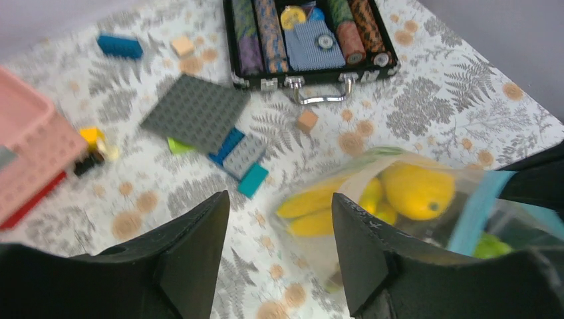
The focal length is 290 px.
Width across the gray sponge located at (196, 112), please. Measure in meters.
0.125
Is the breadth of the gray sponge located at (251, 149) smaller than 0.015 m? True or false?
False.
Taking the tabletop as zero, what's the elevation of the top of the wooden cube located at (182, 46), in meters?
0.018
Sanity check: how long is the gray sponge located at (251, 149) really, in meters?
0.065
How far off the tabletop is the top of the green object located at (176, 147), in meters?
0.025
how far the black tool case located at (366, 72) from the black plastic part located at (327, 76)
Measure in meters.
0.068
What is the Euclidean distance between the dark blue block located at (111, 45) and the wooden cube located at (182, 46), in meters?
0.114
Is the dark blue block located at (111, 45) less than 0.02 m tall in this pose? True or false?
False.
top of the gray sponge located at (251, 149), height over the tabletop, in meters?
0.042
